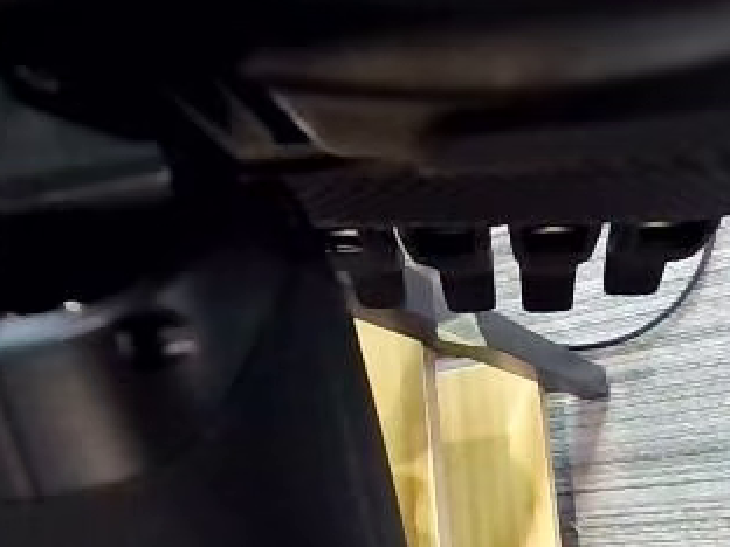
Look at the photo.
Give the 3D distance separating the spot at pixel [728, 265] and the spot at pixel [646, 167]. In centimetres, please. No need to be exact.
55cm
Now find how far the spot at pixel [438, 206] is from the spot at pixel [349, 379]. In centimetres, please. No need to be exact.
2cm
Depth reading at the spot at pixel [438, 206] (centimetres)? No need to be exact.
8cm
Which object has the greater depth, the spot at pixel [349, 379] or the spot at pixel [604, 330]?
The spot at pixel [604, 330]
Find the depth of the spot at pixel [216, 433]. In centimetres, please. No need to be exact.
5cm
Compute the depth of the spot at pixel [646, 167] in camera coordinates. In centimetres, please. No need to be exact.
6cm
